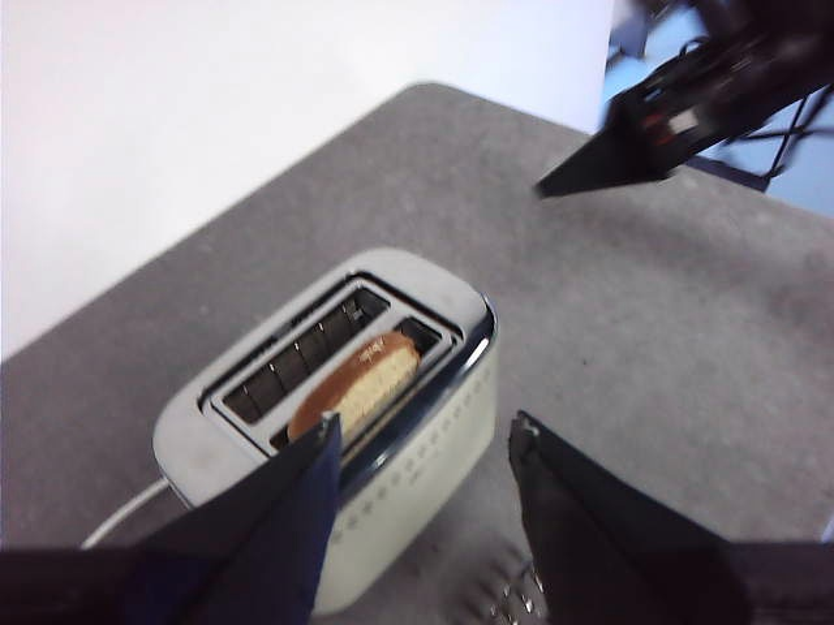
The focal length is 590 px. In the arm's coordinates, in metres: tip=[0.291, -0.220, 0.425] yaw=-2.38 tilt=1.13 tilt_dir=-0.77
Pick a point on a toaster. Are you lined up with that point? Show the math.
Toaster: pixel (431, 431)
Going straight down, the gripper lands: below the picture
Gap right in the picture ~ -0.021 m
Gap up in the picture ~ 0.155 m
Picture right, in the arm's axes = (cos(yaw), sin(yaw)) = (cos(-2.38), sin(-2.38)) = (-0.724, -0.690)
Picture up, in the arm's axes = (-sin(yaw), cos(yaw)) = (0.690, -0.724)
Move = gap right * picture right + gap up * picture up = -0.021 * (-0.724, -0.690) + 0.155 * (0.690, -0.724) = (0.122, -0.098) m
Goal = tip + move = (0.291, -0.220) + (0.122, -0.098) = (0.413, -0.318) m
Length of the move = sqrt(0.122**2 + (-0.098)**2) = 0.156 m
Lined up (within 0.02 m)? 0.156 >= 0.02, so no
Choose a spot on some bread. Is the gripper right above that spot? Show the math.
Bread: pixel (359, 383)
Going straight down, the gripper lands: below the picture
Gap right in the picture ~ -0.059 m
Gap up in the picture ~ 0.151 m
Picture right, in the arm's axes = (cos(yaw), sin(yaw)) = (cos(-2.38), sin(-2.38)) = (-0.724, -0.690)
Picture up, in the arm's axes = (-sin(yaw), cos(yaw)) = (0.690, -0.724)
Move = gap right * picture right + gap up * picture up = -0.059 * (-0.724, -0.690) + 0.151 * (0.690, -0.724) = (0.147, -0.069) m
Goal = tip + move = (0.291, -0.220) + (0.147, -0.069) = (0.438, -0.289) m
Length of the move = sqrt(0.147**2 + (-0.069)**2) = 0.162 m
Lined up (within 0.02 m)? 0.162 >= 0.02, so no
